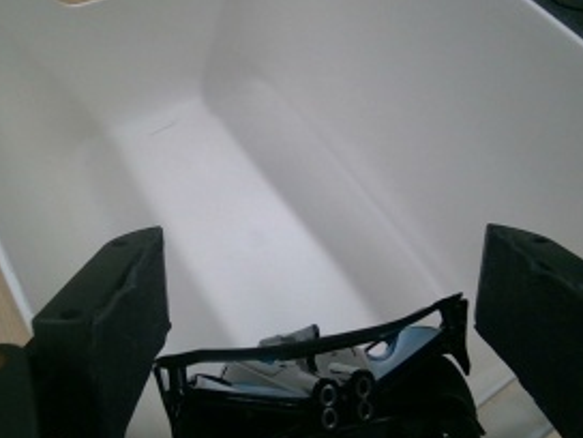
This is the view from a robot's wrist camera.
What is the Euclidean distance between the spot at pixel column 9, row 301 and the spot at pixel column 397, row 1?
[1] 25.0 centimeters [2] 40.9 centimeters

1

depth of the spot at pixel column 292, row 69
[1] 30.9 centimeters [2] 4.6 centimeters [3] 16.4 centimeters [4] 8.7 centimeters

1

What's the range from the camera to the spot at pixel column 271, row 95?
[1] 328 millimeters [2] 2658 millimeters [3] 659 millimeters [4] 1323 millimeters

1

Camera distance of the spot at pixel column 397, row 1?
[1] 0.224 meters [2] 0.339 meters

1

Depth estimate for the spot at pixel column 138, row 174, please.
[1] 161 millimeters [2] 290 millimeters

2

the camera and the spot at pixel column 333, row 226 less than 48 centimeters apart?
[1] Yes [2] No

1

